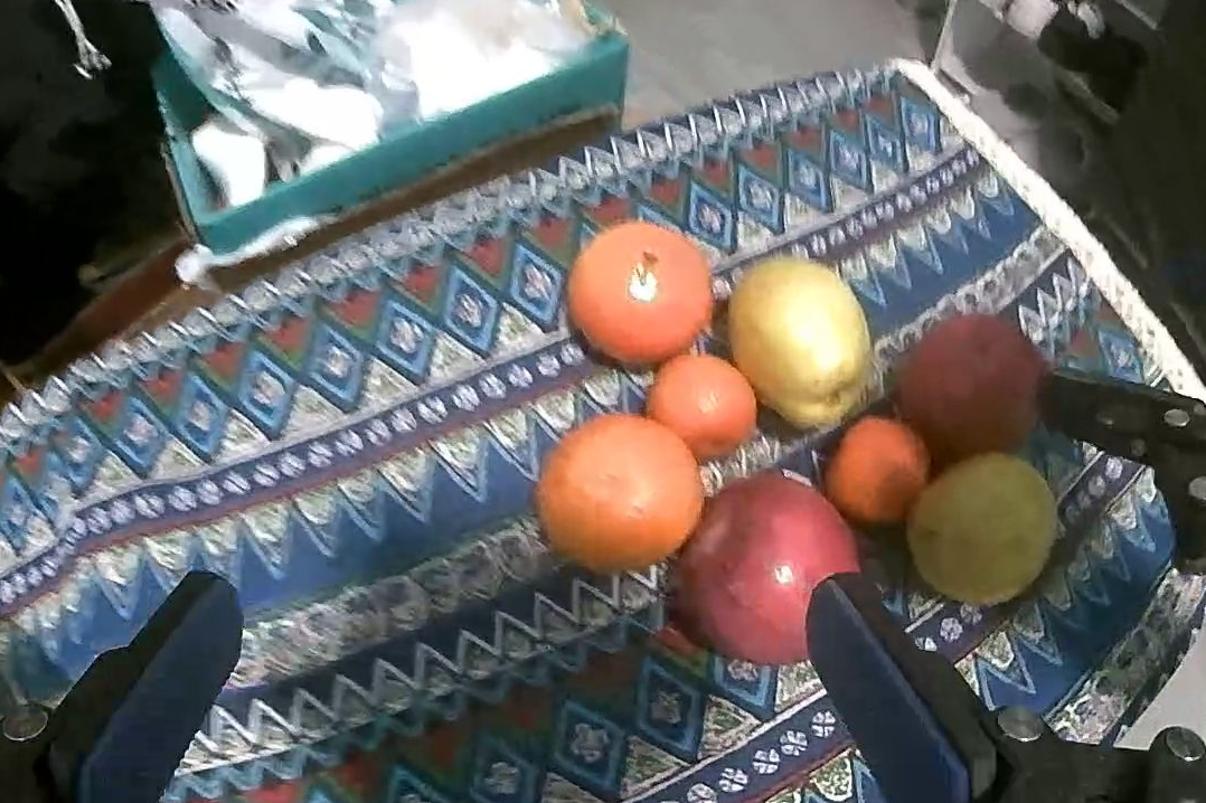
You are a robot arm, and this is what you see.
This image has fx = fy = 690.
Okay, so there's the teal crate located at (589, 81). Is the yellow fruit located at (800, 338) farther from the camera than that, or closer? closer
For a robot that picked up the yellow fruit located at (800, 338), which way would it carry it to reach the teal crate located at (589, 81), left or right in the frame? left
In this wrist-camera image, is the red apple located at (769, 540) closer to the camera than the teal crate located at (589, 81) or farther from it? closer
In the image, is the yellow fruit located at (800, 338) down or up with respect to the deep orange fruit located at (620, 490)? up
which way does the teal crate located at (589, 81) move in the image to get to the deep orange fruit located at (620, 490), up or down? down
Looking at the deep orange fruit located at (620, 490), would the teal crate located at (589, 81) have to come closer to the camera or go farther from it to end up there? closer
